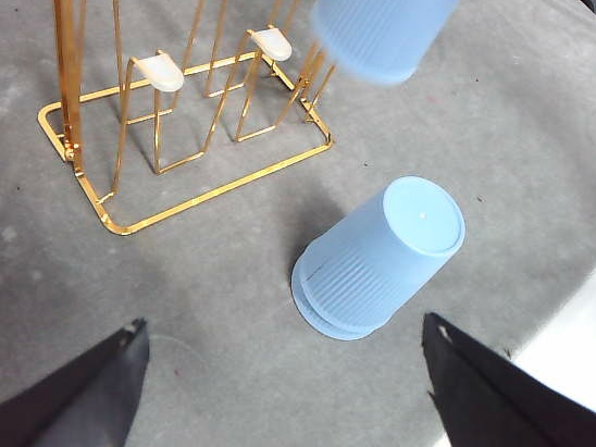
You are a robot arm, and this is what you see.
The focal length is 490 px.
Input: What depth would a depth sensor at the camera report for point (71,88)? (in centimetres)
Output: Around 31.4 cm.
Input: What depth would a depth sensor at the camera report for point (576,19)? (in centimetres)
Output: Around 82.0 cm.
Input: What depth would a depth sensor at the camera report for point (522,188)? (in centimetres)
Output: Around 56.3 cm.
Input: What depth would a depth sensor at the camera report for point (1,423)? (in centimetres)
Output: Around 7.7 cm.
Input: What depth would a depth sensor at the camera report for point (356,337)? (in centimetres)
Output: Around 39.8 cm.
